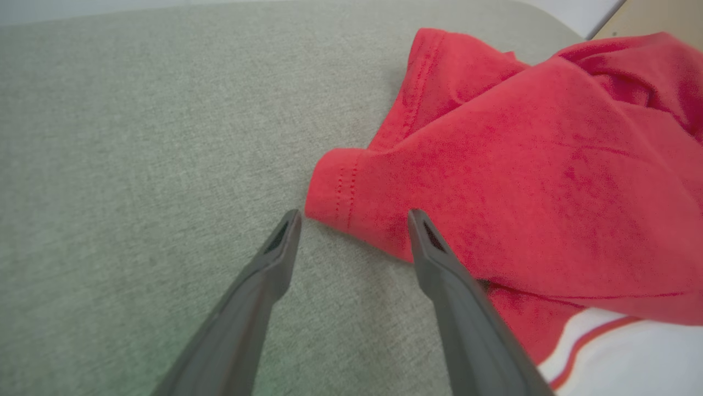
Question: 6 centimeters — is the garment near (x=522, y=181) closer than that to the camera? Answer yes or no.
Answer: No.

Question: Ranking pixel (x=137, y=282) and pixel (x=180, y=158) by distance from the camera, which comes out farther?
Answer: Pixel (x=180, y=158).

Question: Is pixel (x=68, y=207) nearer to the point the photo was taken from than pixel (x=188, y=135)? Answer yes or no.
Answer: Yes.

Question: What is the true 3D distance from the garment near (x=522, y=181) to pixel (x=137, y=282)?
Answer: 15.6 centimeters.

Question: what is distance of pixel (x=324, y=218) to the camera
Answer: 11.0 centimeters.

Question: How far off is pixel (x=565, y=285) from whoever took this picture?
Answer: 10.4 centimeters.

Question: Tell me how far into the scene pixel (x=135, y=143) sits, measured from the camera.
Answer: 12.2 centimeters.

Question: What's the distance between pixel (x=68, y=207) and pixel (x=324, y=218)?
Answer: 10.1 centimeters.

